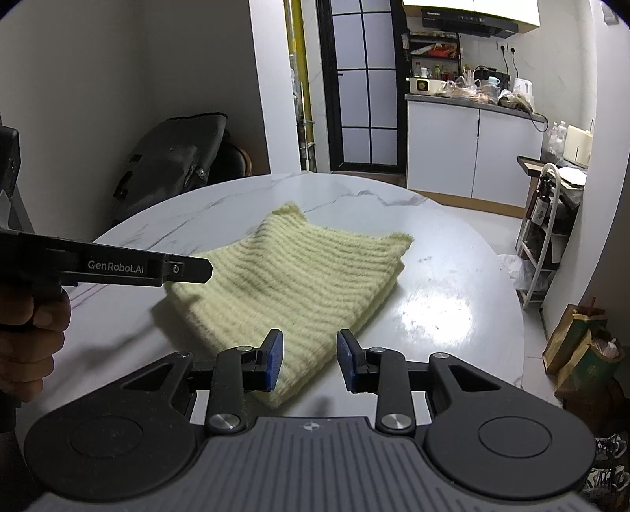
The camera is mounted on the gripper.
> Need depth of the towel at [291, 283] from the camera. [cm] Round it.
24 centimetres.
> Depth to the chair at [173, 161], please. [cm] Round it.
About 75 centimetres.
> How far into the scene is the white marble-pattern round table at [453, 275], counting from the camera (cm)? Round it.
25 centimetres or so.
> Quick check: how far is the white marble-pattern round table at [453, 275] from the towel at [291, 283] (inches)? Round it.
Close to 6 inches.
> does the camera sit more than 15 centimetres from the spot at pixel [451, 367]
No.
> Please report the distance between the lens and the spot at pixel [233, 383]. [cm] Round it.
Maybe 7 centimetres.
